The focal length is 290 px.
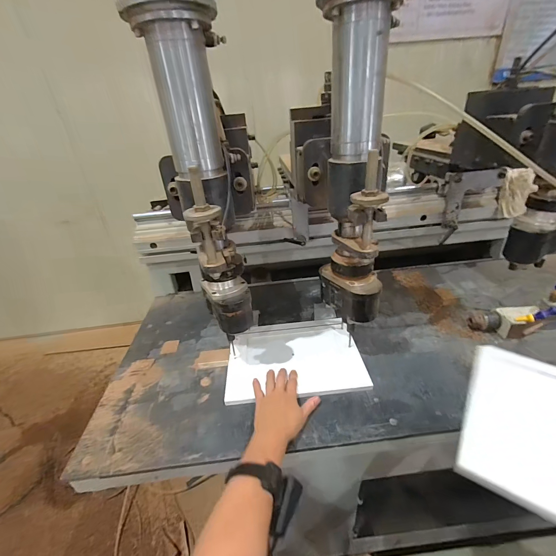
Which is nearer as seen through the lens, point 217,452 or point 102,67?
point 217,452

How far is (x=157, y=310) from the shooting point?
858mm

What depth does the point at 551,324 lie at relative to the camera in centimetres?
64.9

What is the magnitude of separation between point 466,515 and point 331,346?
60.4cm

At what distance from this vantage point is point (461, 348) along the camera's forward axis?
630 millimetres

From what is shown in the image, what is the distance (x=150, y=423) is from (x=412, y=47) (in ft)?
6.620

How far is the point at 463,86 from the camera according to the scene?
1.561 m

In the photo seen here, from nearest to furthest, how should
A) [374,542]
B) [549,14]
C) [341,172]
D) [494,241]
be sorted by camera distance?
1. [341,172]
2. [374,542]
3. [494,241]
4. [549,14]

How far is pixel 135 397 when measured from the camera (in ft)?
1.943

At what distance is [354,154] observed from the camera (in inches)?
18.43

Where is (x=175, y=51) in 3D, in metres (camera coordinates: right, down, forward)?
(-0.139, -0.306, 0.391)

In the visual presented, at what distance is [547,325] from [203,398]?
76.8cm

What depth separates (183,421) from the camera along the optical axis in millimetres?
535

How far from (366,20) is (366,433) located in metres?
0.619

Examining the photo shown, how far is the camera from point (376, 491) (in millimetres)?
894

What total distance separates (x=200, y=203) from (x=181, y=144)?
0.099 m

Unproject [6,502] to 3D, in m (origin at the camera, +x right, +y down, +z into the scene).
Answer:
(-1.026, 0.848, 1.090)

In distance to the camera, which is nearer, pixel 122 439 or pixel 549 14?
pixel 122 439

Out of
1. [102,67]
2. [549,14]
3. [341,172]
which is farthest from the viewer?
[102,67]

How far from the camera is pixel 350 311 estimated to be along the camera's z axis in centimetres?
58.9

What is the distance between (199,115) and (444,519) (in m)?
1.124

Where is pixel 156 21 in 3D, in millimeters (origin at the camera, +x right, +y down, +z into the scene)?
(-155, -329, 369)

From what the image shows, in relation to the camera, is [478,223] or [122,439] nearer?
[122,439]
